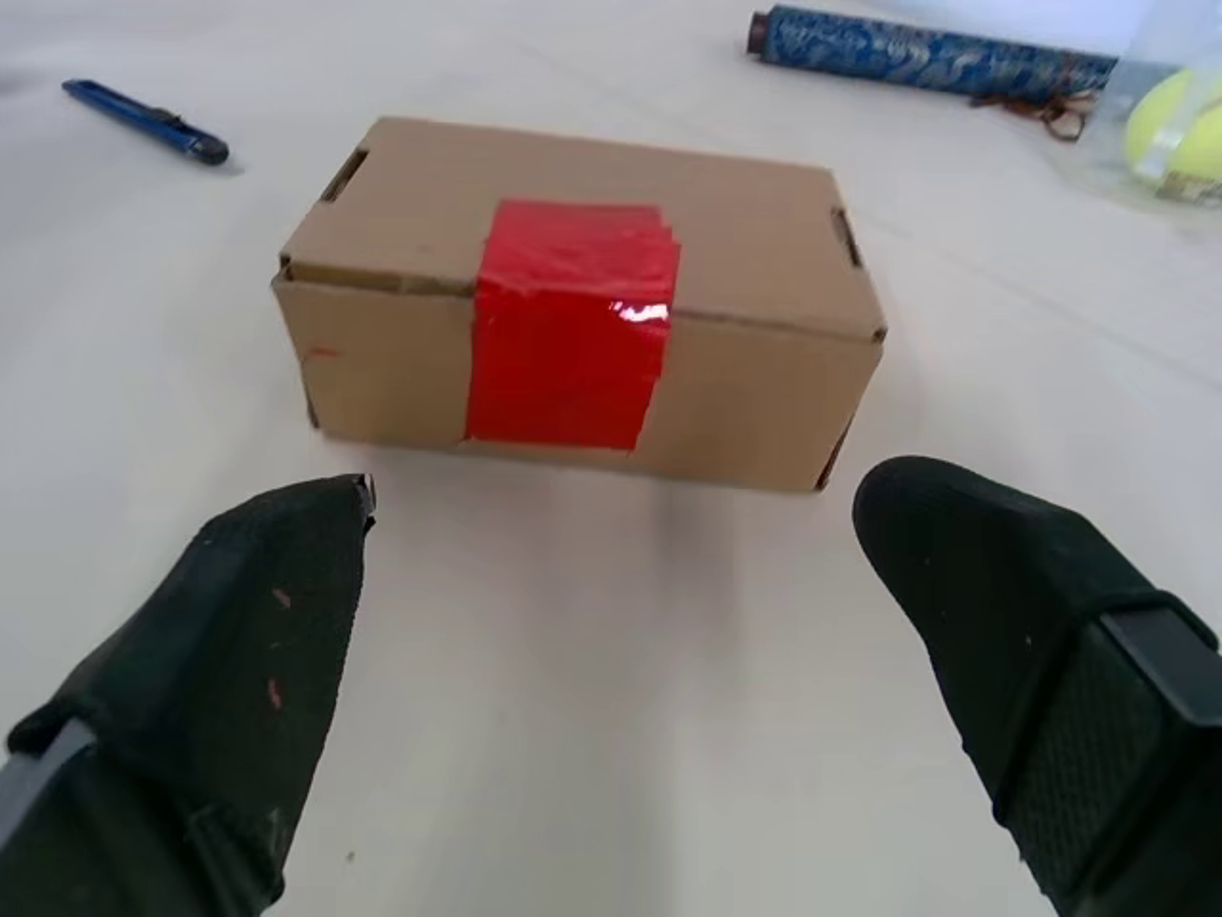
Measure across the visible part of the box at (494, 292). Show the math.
Actual size ≈ 13.6 cm
Endpoints: (281, 267), (882, 338)
Apparent size = √((882 - 281)² + (338 - 267)²) = 605 px
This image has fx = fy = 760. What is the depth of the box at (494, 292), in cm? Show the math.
Distance from the camera = focal length × actual size / apparent size = 760 × 13.6 / 605 = 17.1 cm
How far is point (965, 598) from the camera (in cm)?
7.9
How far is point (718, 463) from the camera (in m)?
0.196
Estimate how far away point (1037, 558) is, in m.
0.068
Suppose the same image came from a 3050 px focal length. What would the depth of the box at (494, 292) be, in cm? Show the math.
Distance from the camera = focal length × actual size / apparent size = 3050 × 13.6 / 605 = 68.6 cm
